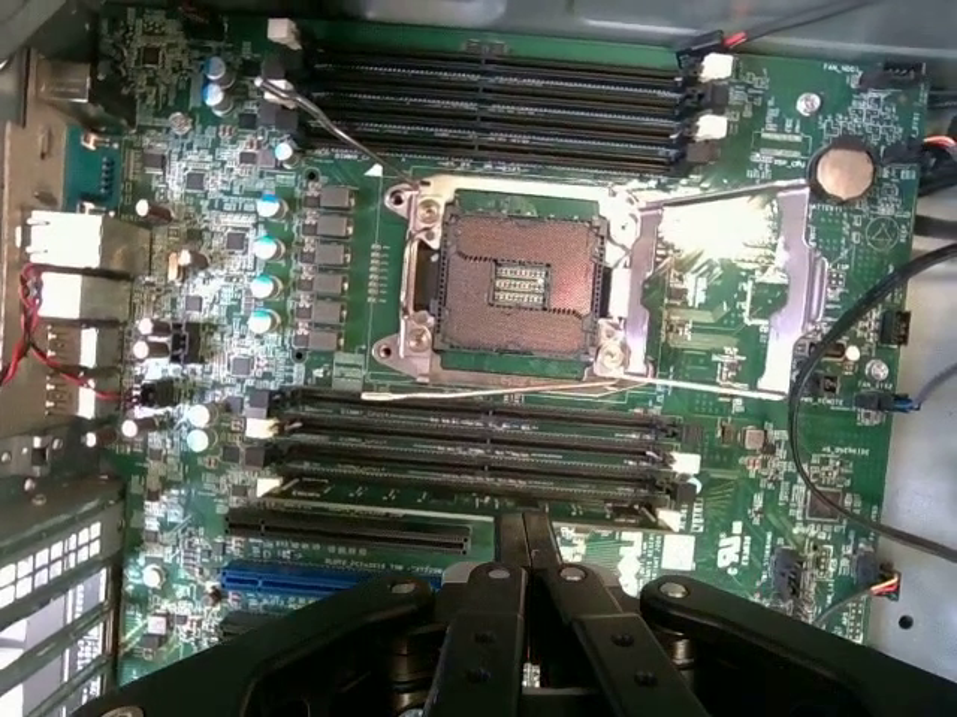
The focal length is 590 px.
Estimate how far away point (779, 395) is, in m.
0.159
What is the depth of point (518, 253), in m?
0.214
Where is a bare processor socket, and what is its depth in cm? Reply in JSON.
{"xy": [509, 284], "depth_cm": 21.5}
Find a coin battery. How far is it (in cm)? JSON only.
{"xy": [842, 168], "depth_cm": 20.8}
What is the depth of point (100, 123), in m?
0.209
